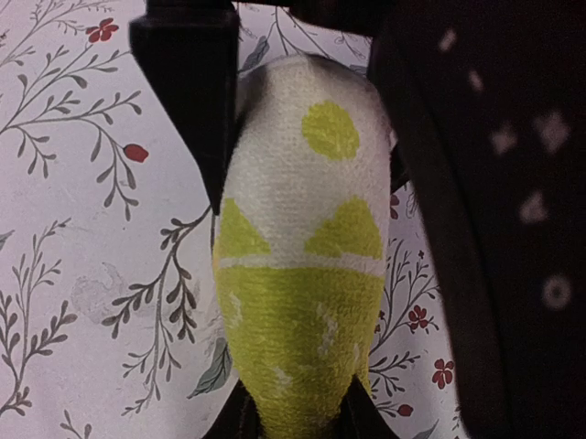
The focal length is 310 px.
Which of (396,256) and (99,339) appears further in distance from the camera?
(396,256)

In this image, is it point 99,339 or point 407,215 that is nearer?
point 99,339

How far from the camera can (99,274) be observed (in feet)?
0.327

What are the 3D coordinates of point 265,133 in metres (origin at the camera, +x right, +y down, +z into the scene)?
(-0.007, -0.020, 0.073)

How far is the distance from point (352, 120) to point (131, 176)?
89 millimetres

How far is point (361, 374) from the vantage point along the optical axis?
0.077 meters

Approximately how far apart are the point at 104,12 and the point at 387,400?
25.0cm

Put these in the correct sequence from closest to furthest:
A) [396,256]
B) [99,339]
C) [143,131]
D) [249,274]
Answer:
[249,274] → [99,339] → [143,131] → [396,256]

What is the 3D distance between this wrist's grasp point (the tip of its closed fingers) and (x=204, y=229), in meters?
0.065

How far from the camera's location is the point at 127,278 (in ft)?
0.338

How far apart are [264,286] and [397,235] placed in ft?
0.323

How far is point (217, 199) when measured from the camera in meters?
0.102

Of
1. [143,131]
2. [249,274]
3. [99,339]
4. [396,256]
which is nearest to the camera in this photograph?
[249,274]

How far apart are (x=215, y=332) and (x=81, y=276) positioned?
0.056 metres

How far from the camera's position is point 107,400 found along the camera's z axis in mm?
87

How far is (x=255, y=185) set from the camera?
73 millimetres

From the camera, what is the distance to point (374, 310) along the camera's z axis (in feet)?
0.252

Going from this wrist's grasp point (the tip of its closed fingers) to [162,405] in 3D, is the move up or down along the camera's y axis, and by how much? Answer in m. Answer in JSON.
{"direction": "down", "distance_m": 0.017}

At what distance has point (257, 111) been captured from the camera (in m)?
0.075

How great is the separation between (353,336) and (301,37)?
0.165 m

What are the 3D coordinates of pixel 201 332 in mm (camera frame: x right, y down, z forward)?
(-34, 43, 107)

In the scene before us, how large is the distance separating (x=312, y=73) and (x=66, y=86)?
121 millimetres

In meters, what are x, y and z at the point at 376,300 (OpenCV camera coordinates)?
(0.021, 0.021, 0.077)

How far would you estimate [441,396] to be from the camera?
132mm

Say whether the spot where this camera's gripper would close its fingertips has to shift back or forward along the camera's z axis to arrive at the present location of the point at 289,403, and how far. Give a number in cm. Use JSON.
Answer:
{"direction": "back", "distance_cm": 3.3}

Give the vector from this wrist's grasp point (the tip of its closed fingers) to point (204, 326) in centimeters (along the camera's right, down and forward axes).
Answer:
(-3.5, -1.2, 1.5)

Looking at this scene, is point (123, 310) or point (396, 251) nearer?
point (123, 310)
